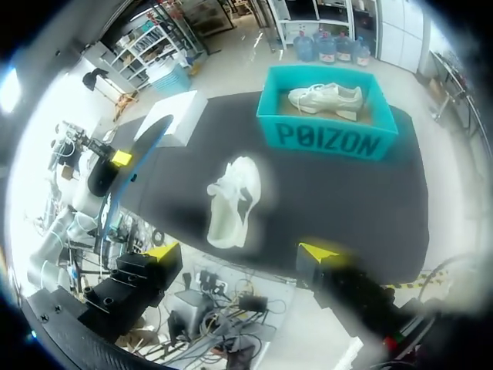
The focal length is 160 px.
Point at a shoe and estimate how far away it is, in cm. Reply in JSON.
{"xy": [235, 192], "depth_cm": 42.7}
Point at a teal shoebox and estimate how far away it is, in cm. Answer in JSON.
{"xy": [367, 140], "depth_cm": 33.4}
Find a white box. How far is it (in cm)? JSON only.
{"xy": [186, 107], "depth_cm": 65.7}
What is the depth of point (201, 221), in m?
0.547
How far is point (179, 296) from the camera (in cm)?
93.7
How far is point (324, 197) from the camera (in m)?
0.430
